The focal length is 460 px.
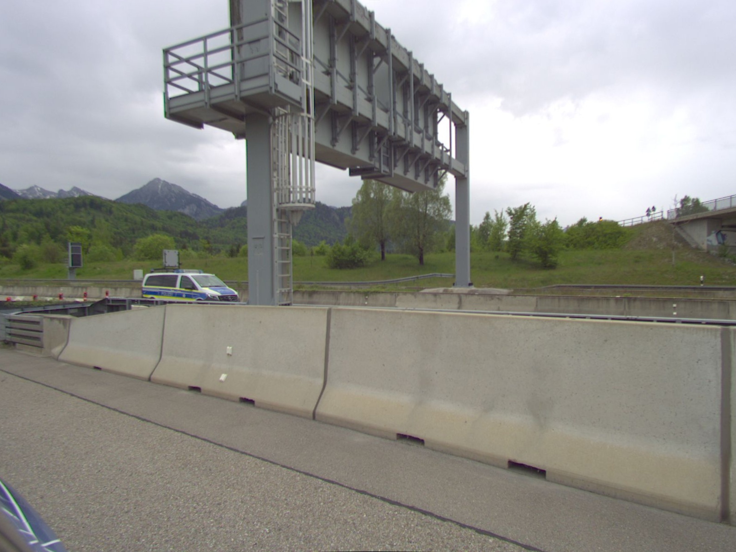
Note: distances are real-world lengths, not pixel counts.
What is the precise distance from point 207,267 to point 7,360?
59383mm

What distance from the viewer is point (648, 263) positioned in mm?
48581

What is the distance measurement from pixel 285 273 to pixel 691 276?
1643 inches

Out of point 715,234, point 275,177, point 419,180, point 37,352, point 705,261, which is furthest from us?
point 715,234

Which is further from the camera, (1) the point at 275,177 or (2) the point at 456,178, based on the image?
(2) the point at 456,178

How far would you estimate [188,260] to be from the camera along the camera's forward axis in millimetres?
78368

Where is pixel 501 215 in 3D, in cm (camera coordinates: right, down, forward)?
(1827, -812, 6219)

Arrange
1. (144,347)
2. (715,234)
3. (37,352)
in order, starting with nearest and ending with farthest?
(144,347)
(37,352)
(715,234)

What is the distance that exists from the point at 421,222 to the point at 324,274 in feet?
42.6

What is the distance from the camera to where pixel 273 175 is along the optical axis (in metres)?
9.49

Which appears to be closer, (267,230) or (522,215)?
(267,230)

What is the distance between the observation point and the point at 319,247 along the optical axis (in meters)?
71.9

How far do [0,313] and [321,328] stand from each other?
11877mm

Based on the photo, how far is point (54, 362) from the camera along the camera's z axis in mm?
8980

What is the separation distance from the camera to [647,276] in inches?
1569

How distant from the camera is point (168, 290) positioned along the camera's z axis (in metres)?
21.1

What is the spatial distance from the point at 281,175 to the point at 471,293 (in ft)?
48.2

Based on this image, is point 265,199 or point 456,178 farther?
point 456,178

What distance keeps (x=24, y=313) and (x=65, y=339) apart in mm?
4777

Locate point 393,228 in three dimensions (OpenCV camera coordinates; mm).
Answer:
(2914, -5193, 51364)

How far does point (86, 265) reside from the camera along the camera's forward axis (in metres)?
75.5

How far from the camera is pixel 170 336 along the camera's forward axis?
697 centimetres

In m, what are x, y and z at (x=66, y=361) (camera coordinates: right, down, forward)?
(-5.70, 1.58, 8.81)
